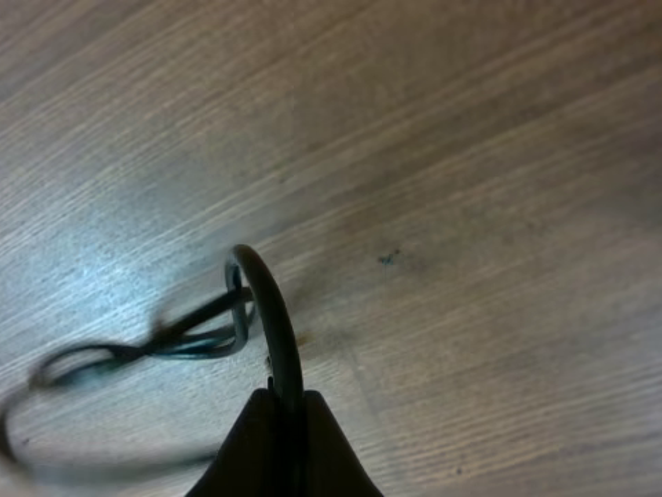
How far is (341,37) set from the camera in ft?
0.64

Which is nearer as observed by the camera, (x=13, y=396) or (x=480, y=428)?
(x=480, y=428)

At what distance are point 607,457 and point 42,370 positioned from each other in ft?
0.98

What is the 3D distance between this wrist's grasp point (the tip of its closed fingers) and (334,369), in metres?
0.13

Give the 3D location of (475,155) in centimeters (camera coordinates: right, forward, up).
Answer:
(6.0, 19.4, 3.9)

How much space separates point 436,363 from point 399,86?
0.412 ft

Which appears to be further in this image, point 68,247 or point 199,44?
point 68,247

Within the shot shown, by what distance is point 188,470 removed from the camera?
248mm

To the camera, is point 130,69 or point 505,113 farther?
point 130,69

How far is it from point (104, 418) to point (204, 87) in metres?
0.20

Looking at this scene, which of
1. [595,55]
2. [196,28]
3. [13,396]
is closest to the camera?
[595,55]

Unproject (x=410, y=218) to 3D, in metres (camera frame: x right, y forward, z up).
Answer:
(0.035, 0.203, 0.013)

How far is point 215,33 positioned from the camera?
0.20 meters

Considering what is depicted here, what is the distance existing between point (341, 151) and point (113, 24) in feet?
0.43

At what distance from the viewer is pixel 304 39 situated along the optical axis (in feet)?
0.65

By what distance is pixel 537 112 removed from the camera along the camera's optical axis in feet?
0.62

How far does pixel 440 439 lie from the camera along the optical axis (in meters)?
0.22

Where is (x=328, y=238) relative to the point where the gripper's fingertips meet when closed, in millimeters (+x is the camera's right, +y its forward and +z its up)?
(8, 117, 40)

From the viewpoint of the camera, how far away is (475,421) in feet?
0.70

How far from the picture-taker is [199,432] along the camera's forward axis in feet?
0.80

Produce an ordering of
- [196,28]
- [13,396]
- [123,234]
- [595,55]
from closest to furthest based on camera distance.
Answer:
[595,55]
[196,28]
[123,234]
[13,396]

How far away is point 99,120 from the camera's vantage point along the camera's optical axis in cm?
22.0

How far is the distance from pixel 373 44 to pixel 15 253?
0.741 feet

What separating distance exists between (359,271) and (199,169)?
0.09 m

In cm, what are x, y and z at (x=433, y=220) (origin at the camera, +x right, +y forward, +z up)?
(4.5, 20.2, 1.2)

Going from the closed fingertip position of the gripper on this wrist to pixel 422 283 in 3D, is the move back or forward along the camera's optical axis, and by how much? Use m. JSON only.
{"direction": "forward", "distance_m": 0.113}

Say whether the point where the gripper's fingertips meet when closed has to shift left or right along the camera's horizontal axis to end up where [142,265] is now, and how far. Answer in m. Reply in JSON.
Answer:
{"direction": "left", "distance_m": 0.091}
